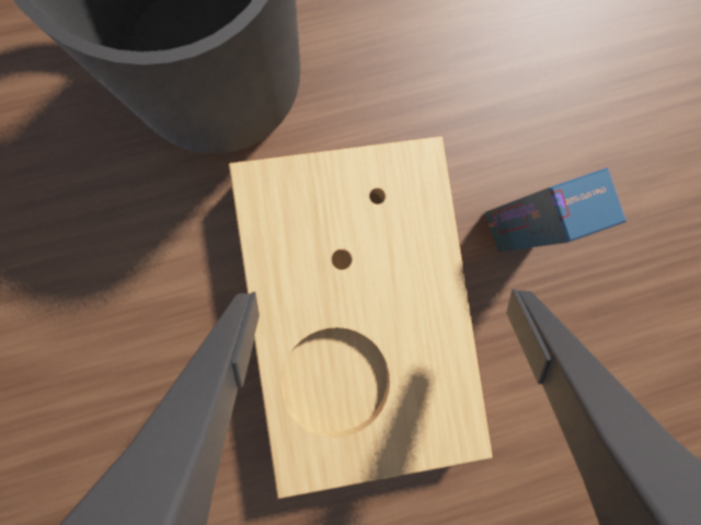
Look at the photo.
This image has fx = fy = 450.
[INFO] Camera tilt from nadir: 5°
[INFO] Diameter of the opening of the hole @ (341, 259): 0.008 m
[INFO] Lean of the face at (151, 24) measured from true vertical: 90°
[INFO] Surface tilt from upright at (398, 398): 90°
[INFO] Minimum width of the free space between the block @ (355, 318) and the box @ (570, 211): 0.021 m
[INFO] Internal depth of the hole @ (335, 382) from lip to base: 0.006 m
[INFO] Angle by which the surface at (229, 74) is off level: 90°
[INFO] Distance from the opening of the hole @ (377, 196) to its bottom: 0.012 m
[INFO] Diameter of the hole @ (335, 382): 0.040 m
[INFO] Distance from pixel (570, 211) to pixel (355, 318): 0.080 m
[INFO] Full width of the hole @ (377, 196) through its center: 0.006 m
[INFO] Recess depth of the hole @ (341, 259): 0.009 m
